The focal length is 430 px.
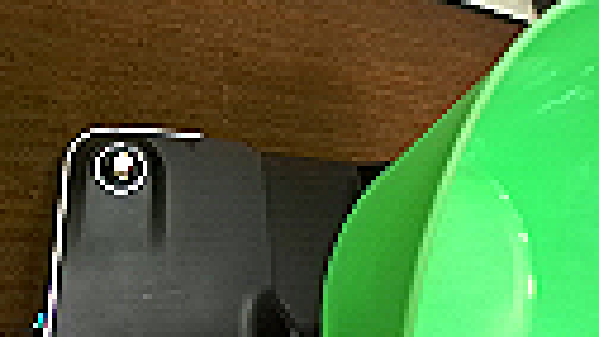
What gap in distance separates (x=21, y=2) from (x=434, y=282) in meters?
0.807

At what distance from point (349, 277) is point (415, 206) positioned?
0.035m

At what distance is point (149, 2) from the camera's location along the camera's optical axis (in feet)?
2.653

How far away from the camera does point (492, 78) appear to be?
0.127 metres

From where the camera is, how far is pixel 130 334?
0.409m

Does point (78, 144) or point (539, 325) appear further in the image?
point (78, 144)

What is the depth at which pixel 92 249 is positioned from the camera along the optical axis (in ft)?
1.398

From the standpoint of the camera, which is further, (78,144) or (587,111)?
(78,144)

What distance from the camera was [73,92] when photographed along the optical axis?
0.622m

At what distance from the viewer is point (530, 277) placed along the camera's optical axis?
0.601 feet

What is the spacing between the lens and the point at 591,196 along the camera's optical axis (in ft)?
0.579

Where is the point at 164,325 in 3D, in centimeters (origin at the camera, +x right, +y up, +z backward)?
(-13.7, -15.9, -42.5)

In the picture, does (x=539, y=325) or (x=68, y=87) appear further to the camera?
(x=68, y=87)

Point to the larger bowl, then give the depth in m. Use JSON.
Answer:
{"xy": [539, 220], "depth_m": 0.183}

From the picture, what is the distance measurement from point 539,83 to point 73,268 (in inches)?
16.52

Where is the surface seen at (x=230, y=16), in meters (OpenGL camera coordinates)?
(-0.140, 0.307, -0.873)

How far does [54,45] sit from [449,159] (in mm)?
735

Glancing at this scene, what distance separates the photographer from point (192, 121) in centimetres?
68.3
